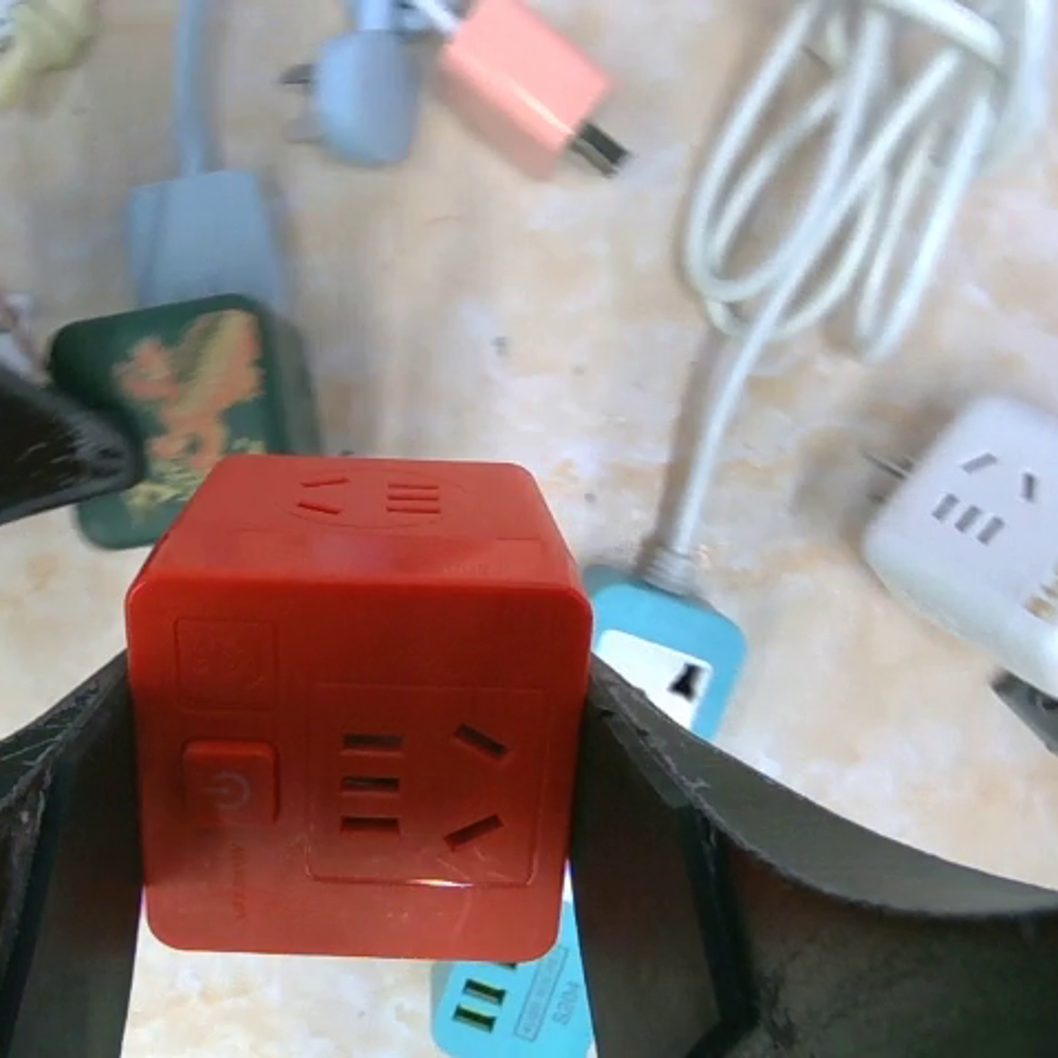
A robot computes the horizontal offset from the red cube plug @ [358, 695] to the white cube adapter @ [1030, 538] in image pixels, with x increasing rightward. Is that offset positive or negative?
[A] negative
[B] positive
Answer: [B] positive
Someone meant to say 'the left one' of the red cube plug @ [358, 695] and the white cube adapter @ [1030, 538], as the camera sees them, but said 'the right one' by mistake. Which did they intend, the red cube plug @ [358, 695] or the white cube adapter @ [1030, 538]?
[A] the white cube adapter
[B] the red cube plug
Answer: [B] the red cube plug
